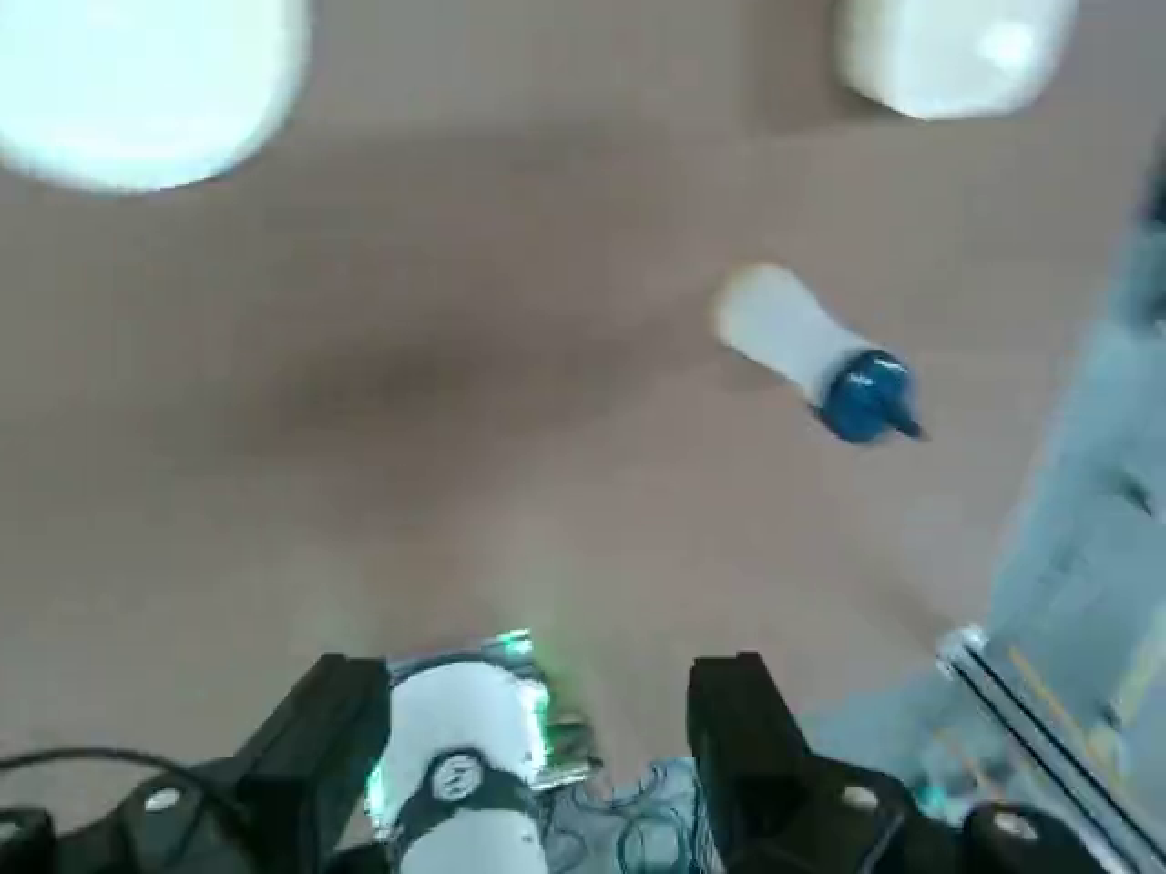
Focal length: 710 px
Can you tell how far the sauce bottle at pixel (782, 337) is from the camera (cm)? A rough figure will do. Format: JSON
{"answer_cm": 48}
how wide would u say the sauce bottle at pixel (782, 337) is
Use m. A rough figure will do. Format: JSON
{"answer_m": 0.05}
